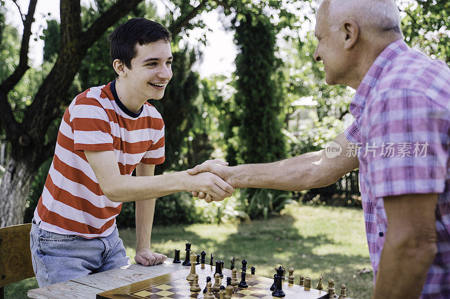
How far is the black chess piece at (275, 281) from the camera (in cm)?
245.9
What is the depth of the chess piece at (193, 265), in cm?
272.3
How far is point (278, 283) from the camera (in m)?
2.434
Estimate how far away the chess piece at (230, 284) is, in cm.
243.9
